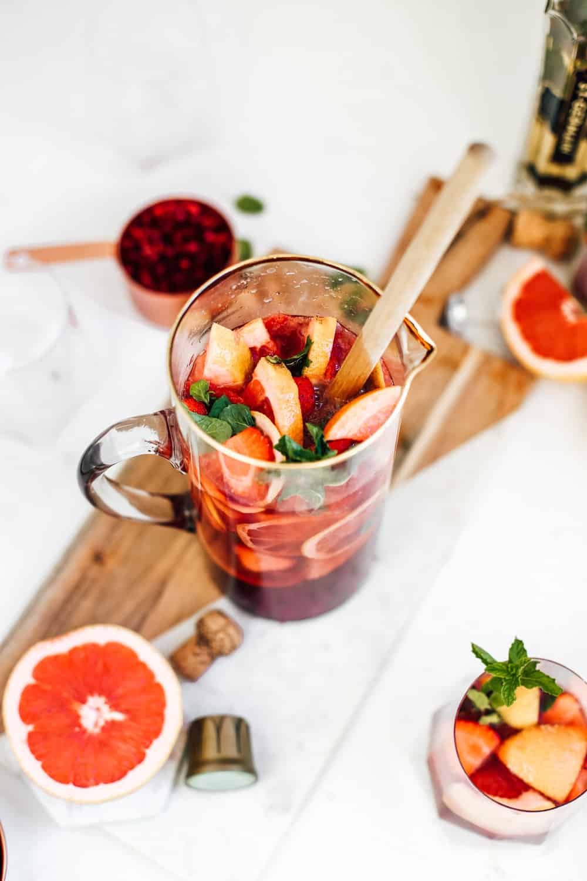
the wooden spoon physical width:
1.6 cm
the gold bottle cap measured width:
3.9 cm
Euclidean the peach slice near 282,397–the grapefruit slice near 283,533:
7.8 cm
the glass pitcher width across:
17.3 cm
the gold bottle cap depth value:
78.7 cm
